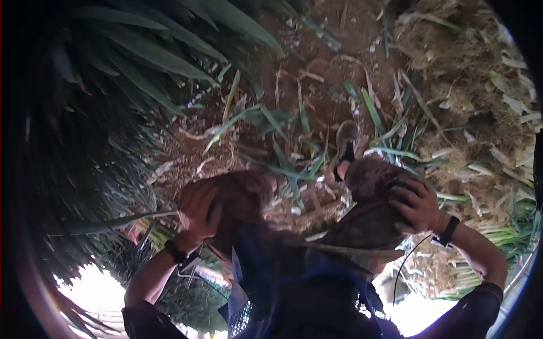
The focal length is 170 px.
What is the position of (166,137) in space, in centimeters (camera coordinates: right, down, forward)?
(-64.0, -19.1, 78.4)

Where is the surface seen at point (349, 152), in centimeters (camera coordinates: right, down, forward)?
(27.9, -8.3, 69.7)

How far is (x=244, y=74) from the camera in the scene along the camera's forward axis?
597 millimetres

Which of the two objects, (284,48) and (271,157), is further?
(271,157)

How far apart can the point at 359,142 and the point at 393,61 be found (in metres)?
0.415

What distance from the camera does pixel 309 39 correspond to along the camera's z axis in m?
0.509

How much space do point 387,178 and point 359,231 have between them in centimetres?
14.4

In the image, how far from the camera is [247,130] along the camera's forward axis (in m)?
0.721

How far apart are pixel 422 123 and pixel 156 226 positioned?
1.659 meters

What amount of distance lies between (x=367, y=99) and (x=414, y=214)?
52.1 cm

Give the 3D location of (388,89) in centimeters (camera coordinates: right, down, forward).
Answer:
(44.2, -35.2, 57.6)

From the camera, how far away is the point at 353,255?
34.4 cm

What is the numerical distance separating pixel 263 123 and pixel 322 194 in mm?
482

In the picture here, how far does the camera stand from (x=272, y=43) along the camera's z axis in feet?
1.717

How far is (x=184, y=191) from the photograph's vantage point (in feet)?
1.154

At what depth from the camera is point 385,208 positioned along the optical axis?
1.104 feet

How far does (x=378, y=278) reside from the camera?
183.3 cm

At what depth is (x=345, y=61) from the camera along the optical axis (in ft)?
1.794

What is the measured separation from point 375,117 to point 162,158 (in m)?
1.139
